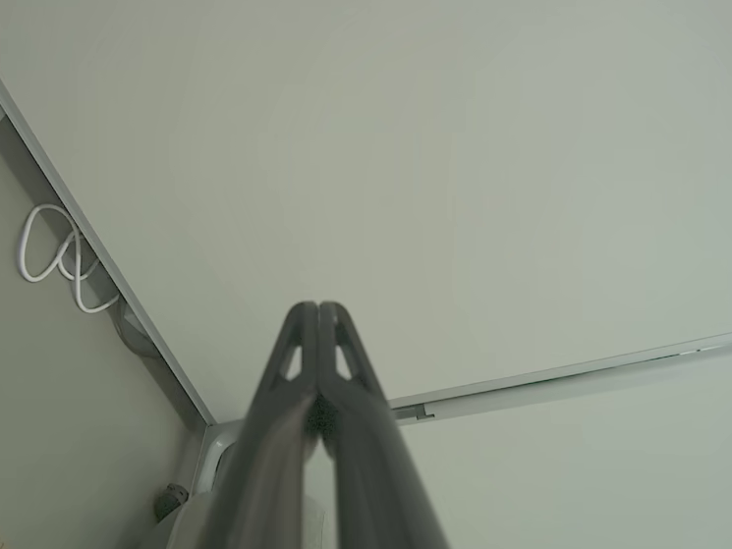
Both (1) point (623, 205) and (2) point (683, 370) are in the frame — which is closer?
(1) point (623, 205)

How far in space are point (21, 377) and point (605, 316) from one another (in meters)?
0.902

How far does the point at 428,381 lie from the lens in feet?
2.951

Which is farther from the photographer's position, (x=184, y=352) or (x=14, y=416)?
(x=184, y=352)

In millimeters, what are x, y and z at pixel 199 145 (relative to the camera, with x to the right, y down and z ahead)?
(-233, -181, 658)

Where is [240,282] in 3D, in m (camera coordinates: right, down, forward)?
(-0.207, 0.013, 0.776)

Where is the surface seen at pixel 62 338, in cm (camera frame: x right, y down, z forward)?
(-47.1, 9.9, 70.2)

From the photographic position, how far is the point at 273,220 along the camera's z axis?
2.362 ft

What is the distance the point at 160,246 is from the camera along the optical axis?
2.418 ft

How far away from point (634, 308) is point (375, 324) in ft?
1.407

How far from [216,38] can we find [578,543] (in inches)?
51.61

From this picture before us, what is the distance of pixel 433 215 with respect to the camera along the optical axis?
725mm

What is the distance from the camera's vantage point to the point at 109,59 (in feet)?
1.955

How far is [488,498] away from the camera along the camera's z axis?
1075mm

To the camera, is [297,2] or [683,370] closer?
[297,2]

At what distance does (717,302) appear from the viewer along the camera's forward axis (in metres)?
0.817

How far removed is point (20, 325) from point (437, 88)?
658mm

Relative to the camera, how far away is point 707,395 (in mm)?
908

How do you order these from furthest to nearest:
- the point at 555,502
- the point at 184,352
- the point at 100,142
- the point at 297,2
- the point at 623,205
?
the point at 555,502, the point at 184,352, the point at 623,205, the point at 100,142, the point at 297,2

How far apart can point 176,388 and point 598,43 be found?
3.086ft

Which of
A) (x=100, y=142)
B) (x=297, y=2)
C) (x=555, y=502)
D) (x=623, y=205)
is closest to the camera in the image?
(x=297, y=2)

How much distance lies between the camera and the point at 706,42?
0.614 metres

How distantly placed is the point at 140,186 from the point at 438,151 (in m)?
0.436
